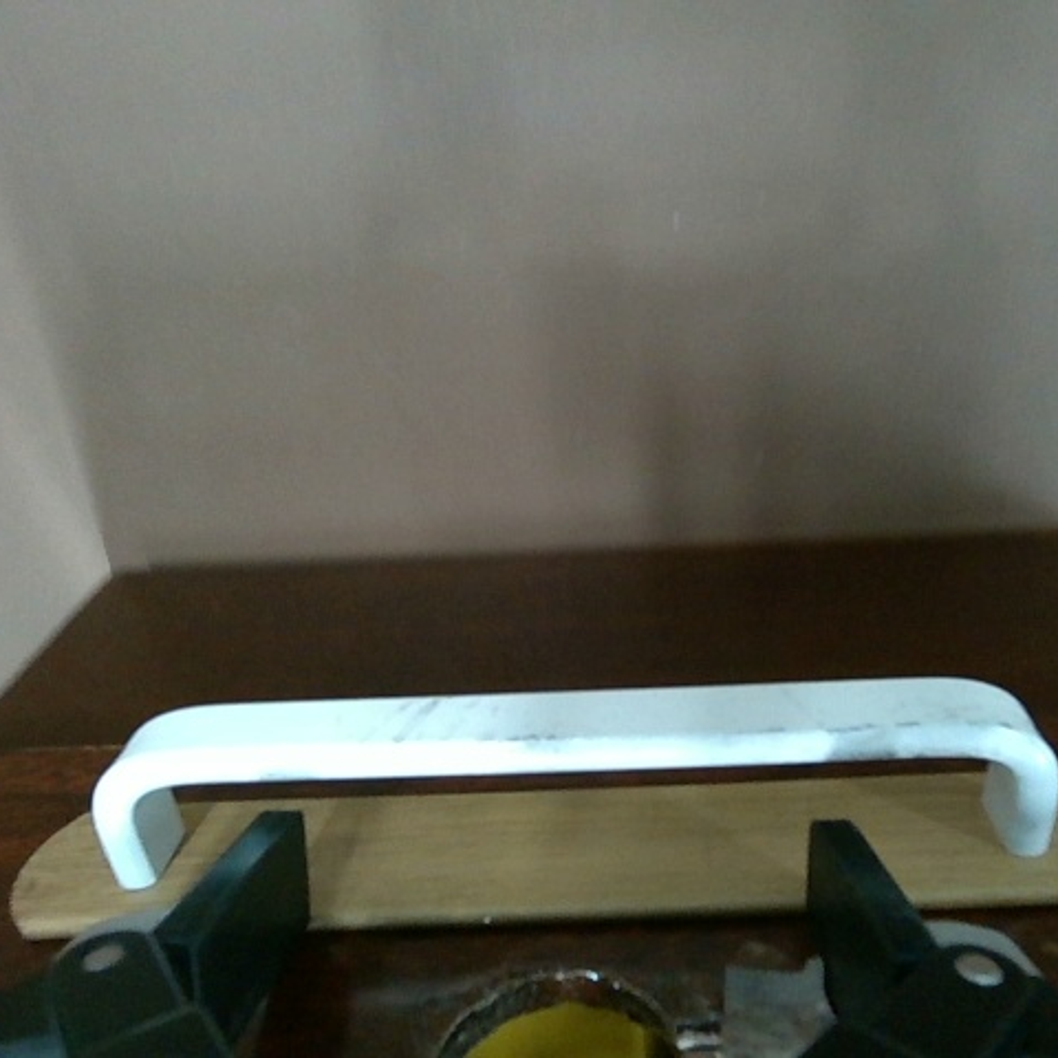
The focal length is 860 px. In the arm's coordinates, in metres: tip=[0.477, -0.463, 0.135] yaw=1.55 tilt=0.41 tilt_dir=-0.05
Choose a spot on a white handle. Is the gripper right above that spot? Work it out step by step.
White handle: pixel (571, 737)
Going straight down, the gripper lands at: (557, 861)
Error right in the image ≈ 0.004 m
Error up in the image ≈ 0.036 m
Image right, in the arm's axes = (cos(yaw), sin(yaw)) = (cos(1.55), sin(1.55)) = (0.021, 1.000)
Image up, in the arm's axes = (-sin(yaw), cos(yaw)) = (-1.000, 0.021)
Move = error right × image right + error up × image up = 0.004 × (0.021, 1.000) + 0.036 × (-1.000, 0.021) = (-0.036, 0.005) m
New position = tip + move = (0.477, -0.463) + (-0.036, 0.005) = (0.441, -0.458) m
Distance to move = √((-0.036)² + 0.005²) = 0.036 m
Lined up (within 0.02 m)? 0.036 ≥ 0.02, so no
